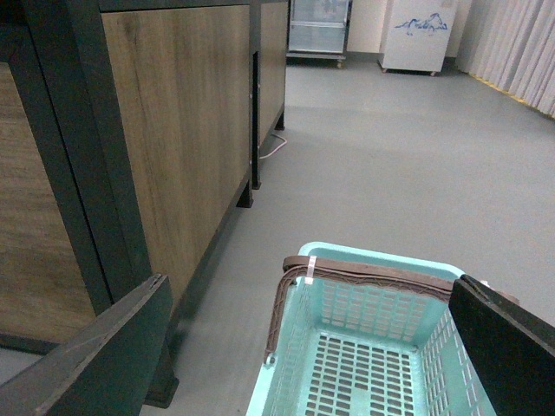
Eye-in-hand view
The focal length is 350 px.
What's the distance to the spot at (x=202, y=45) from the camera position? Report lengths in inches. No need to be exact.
From the lens, the spot at (x=202, y=45) is about 22 inches away.
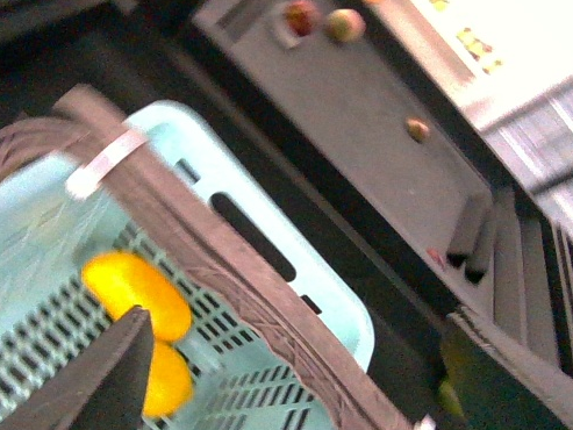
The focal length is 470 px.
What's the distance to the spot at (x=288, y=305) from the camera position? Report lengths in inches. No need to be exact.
From the lens, the spot at (x=288, y=305) is about 8 inches away.
